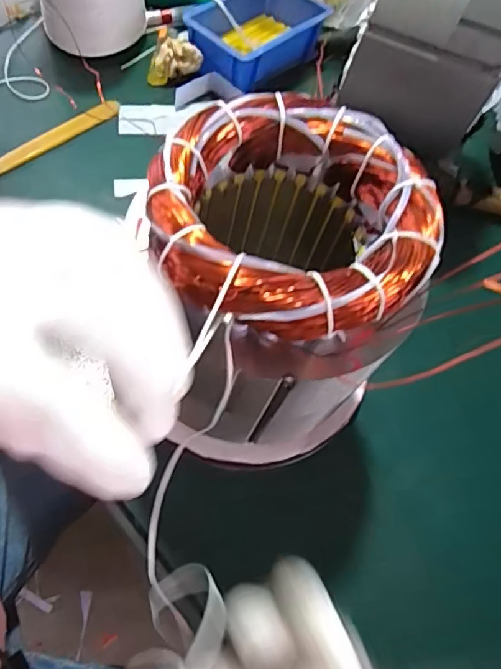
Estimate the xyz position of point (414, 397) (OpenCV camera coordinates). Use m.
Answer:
(0.119, 0.048, 0.407)

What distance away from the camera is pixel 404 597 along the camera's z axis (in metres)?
0.342

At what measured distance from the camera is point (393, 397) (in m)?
0.405

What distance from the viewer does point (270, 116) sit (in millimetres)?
256

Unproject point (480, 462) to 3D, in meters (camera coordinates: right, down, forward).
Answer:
(0.160, 0.092, 0.394)

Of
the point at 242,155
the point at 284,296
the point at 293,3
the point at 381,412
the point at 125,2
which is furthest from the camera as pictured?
the point at 293,3

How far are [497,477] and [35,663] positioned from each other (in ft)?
1.460

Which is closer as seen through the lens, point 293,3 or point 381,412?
point 381,412

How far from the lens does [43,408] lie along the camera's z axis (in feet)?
0.377

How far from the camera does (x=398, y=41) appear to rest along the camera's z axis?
0.383m

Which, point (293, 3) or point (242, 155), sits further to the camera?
point (293, 3)

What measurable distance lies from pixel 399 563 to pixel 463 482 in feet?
0.251

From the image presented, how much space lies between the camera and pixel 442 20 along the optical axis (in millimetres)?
365

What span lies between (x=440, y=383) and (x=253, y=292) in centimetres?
26.3

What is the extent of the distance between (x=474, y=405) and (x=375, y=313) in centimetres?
23.7

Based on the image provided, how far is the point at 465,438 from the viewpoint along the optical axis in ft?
1.316

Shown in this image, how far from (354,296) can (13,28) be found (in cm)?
57.3

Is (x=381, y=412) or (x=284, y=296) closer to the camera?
(x=284, y=296)

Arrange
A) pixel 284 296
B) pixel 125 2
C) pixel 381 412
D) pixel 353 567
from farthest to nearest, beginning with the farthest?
pixel 125 2 → pixel 381 412 → pixel 353 567 → pixel 284 296

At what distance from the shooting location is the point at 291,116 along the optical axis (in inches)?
10.21

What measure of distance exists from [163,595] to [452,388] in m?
0.263

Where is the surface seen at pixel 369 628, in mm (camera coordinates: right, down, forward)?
(71, 187, 336)

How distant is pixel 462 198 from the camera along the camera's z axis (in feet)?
1.700
